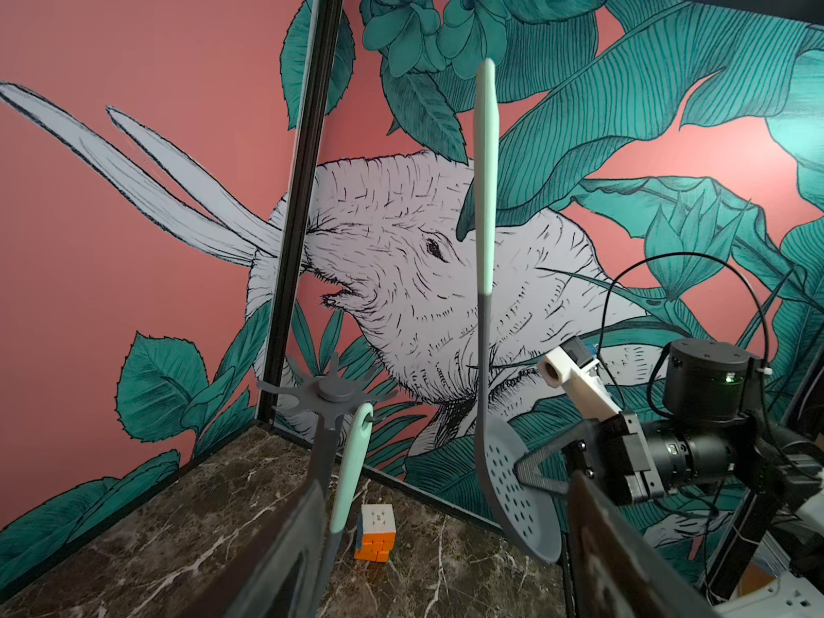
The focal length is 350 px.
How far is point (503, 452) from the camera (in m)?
0.28
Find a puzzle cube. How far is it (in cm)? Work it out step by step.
Location: (377, 524)
Endpoints: (356, 531), (395, 534)
Size in pixels = √((395 − 356)² + (534 − 531)²) = 39 px
Physical size ≈ 6.3 cm
Depth = focal length × physical size ÷ size in pixels = 350 × 6.3 ÷ 39 = 56.5 cm
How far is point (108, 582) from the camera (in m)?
0.46
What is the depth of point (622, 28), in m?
0.57
